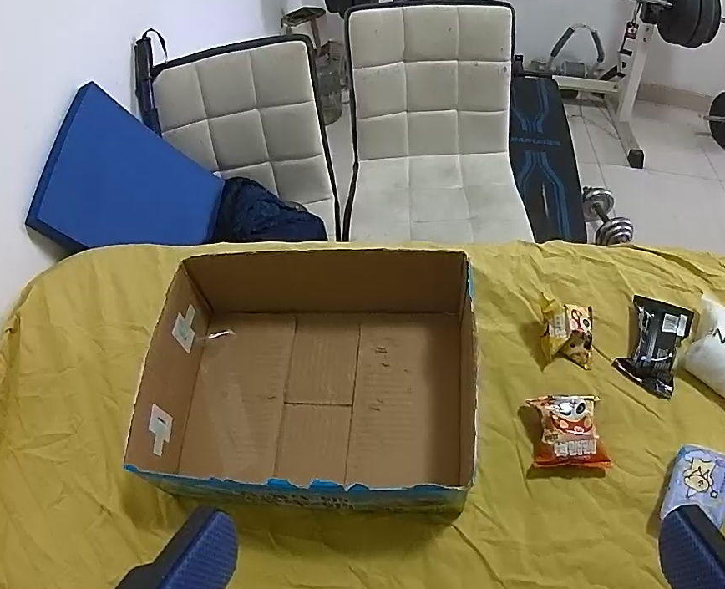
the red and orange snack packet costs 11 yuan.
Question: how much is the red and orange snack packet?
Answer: 11 yuan

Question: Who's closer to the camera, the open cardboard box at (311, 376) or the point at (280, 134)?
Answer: The open cardboard box at (311, 376).

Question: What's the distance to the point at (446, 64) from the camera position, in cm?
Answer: 113.2 centimetres.

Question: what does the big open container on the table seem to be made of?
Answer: it seems to be made of cardboard.

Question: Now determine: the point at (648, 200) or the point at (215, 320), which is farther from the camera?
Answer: The point at (648, 200).

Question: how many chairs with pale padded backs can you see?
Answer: two chairs

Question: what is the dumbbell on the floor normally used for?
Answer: it's normally used for lifting to build strength.

